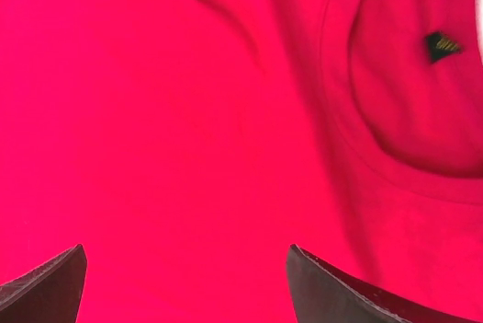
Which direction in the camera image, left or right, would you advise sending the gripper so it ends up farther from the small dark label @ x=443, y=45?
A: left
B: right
A
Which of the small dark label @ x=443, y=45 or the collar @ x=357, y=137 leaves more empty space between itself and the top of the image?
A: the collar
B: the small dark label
A
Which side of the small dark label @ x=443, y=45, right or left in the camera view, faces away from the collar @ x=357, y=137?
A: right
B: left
A
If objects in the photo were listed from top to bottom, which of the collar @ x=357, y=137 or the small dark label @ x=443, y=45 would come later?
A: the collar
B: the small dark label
A
